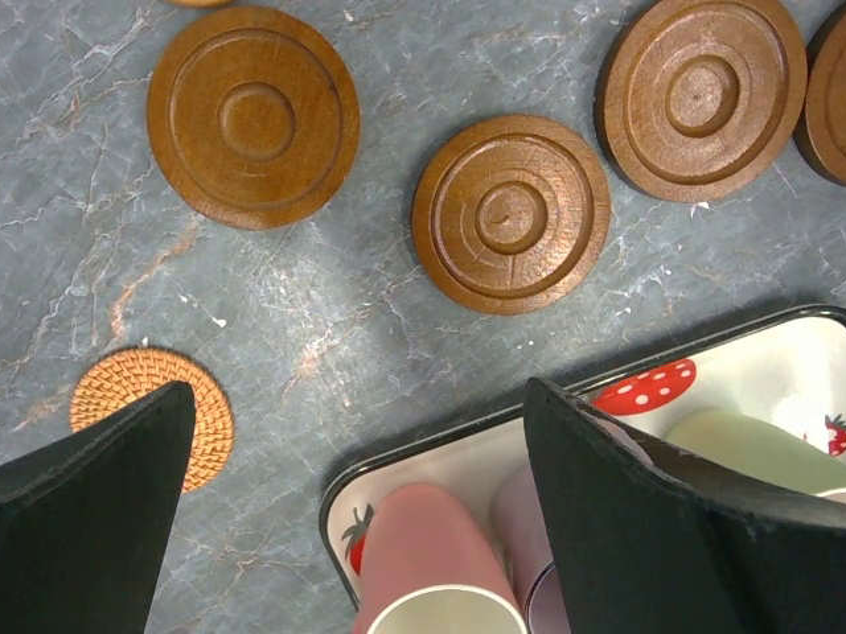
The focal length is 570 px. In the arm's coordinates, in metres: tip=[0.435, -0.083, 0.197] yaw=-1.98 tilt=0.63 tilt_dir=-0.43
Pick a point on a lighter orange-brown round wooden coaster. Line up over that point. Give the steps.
Lighter orange-brown round wooden coaster: at (702, 82)
Going straight down, the gripper lands at: (352, 270)
Error right in the image: about 0.185 m
Error up in the image: about 0.101 m
Image right, in the arm's axes = (cos(yaw), sin(yaw)) = (cos(-1.98), sin(-1.98)) = (-0.398, -0.917)
Image up, in the arm's axes = (-sin(yaw), cos(yaw)) = (0.917, -0.398)
Move = error right * image right + error up * image up = 0.185 * (-0.398, -0.917) + 0.101 * (0.917, -0.398) = (0.019, -0.210) m
New position = tip + move = (0.435, -0.083) + (0.019, -0.210) = (0.454, -0.293) m
Distance to move = sqrt(0.019^2 + (-0.210)^2) = 0.211 m
Lined up already (within 0.02 m)? 0.211 >= 0.02, so no
